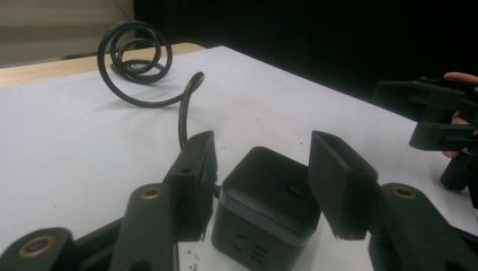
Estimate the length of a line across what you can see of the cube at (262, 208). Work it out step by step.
True span ~ 5.6 cm
Edge pixels: (223, 184), (309, 237)
Span in the image = sqrt((309 - 223)**2 + (237 - 184)**2) = 101 px
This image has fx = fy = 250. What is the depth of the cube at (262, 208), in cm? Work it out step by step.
Depth = focal length * true span / span in the image = 250 * 5.6 / 101 = 13.9 cm
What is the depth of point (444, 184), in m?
0.287
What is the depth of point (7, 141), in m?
0.213
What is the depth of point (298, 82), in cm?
47.5
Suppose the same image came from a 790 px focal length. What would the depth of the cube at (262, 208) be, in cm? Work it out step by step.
Depth = focal length * true span / span in the image = 790 * 5.6 / 101 = 43.8 cm
